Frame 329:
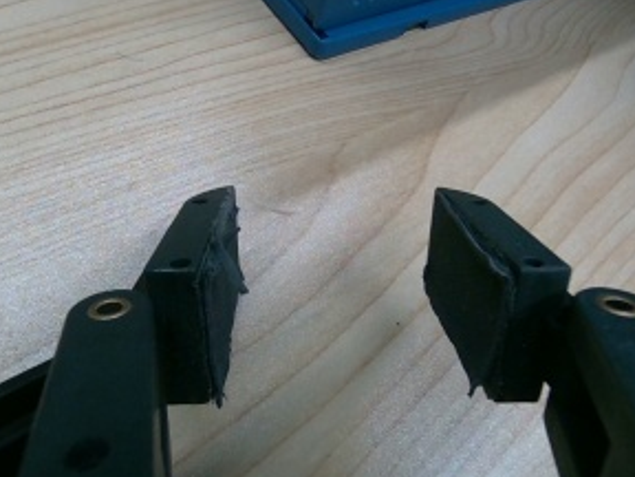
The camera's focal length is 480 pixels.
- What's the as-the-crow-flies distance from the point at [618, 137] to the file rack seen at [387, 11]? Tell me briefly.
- Around 96 mm, point to point.
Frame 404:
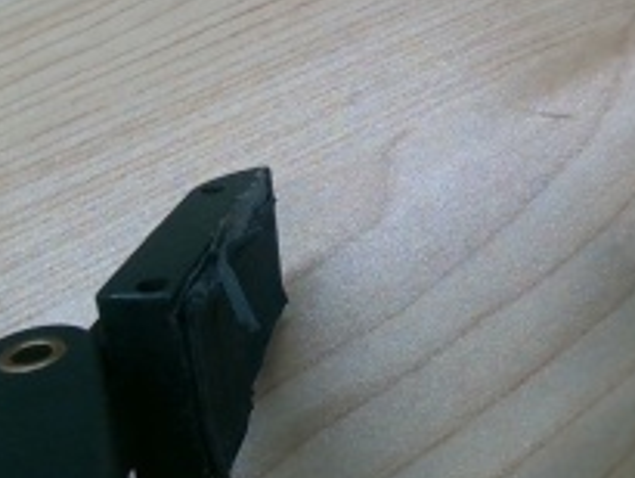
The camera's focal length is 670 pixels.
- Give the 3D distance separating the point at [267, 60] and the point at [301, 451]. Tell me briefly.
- I'd say 73 mm.
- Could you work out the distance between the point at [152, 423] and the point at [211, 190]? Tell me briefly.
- It's about 33 mm.
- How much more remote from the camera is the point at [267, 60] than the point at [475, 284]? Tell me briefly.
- Around 26 mm deeper.
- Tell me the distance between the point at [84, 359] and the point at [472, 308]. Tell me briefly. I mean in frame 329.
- They're about 62 mm apart.
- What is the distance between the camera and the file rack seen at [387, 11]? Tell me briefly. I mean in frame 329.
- Close to 164 mm.
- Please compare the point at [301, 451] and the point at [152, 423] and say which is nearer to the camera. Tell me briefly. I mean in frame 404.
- The point at [152, 423] sits closer.
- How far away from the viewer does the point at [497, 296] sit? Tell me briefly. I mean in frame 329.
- About 75 mm from the camera.
